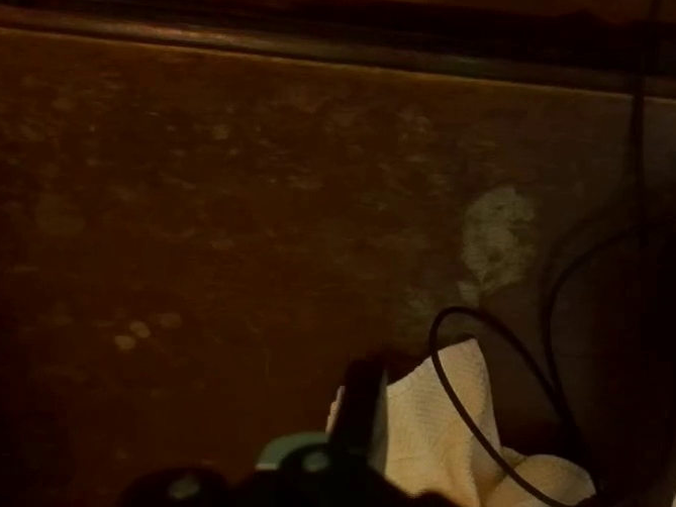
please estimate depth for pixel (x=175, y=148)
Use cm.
The camera is 51.9 cm from pixel (x=175, y=148).
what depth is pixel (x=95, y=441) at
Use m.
The camera is 0.625 m from pixel (x=95, y=441).
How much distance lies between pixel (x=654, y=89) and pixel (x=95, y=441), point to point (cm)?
Estimated: 50.0 cm.
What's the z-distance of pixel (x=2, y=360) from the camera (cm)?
It's roughly 60.4 cm from the lens.
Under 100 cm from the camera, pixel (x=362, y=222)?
yes
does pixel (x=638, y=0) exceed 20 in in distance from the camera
yes
